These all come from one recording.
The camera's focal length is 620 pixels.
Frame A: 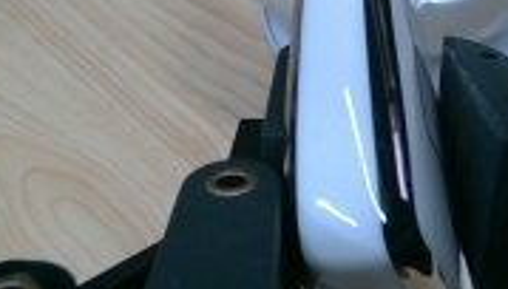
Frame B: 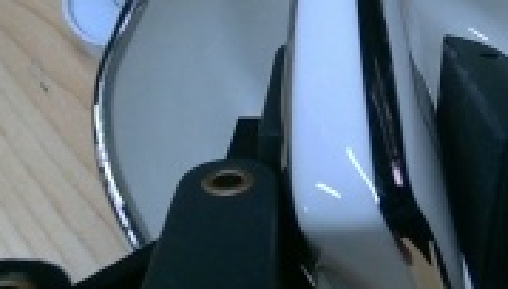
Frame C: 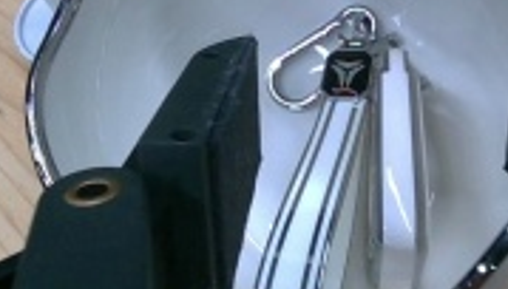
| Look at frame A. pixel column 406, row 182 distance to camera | 7.4 cm |
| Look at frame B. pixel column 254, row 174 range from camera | 7.8 cm |
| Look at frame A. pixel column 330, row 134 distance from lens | 7.8 cm |
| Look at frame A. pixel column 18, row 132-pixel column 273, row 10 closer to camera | Pixel column 273, row 10 |
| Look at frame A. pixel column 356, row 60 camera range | 8.3 cm |
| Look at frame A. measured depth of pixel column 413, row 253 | 7.1 cm |
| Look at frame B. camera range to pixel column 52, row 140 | 23.9 cm |
